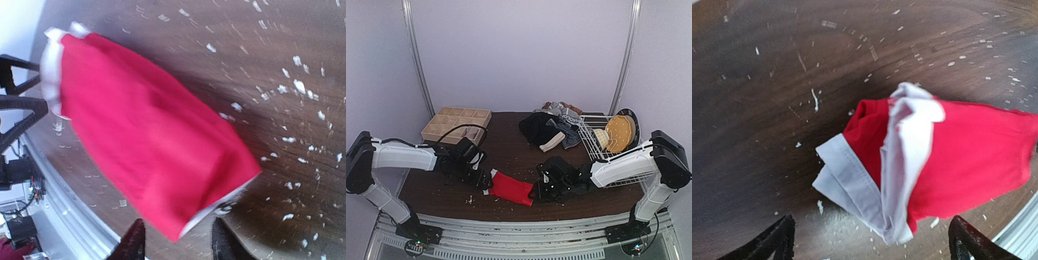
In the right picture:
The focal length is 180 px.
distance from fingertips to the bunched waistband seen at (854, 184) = 3 cm
